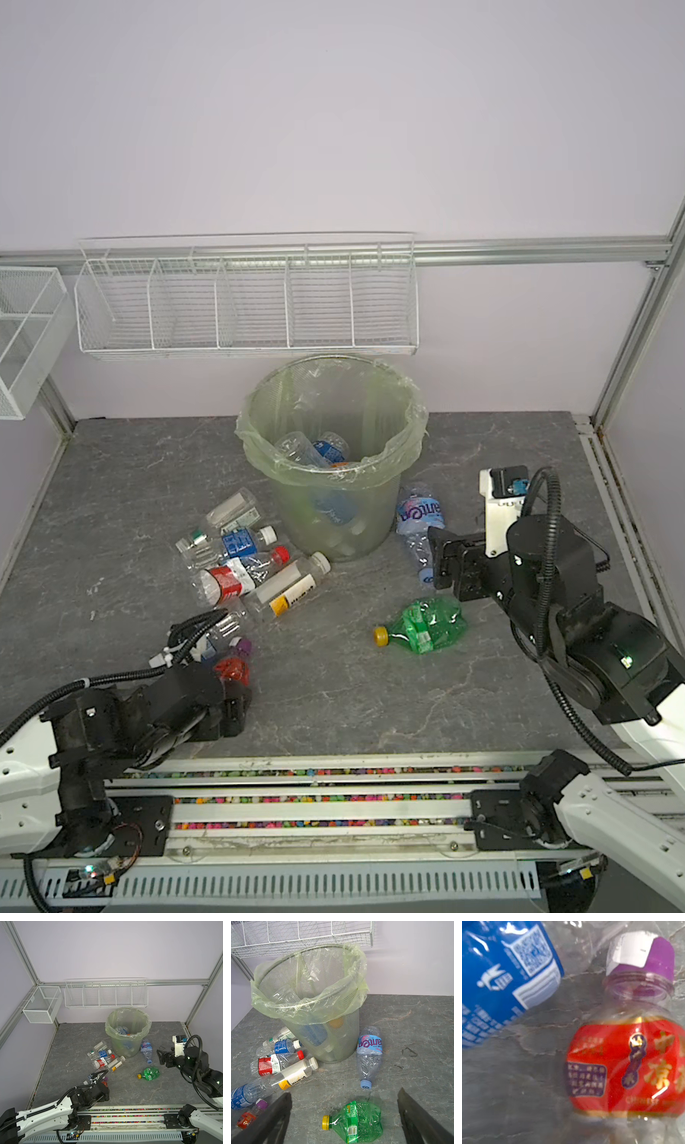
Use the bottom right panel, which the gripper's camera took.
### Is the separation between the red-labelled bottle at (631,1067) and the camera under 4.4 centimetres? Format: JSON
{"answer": false}

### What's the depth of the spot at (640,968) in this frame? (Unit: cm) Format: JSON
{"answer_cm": 10.6}

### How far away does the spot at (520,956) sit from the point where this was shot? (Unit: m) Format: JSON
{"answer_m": 0.087}

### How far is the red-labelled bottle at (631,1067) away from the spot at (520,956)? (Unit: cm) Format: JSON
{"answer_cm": 5.0}

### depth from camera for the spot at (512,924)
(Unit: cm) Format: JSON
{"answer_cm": 8.3}

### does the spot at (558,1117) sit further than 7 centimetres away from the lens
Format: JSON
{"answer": true}

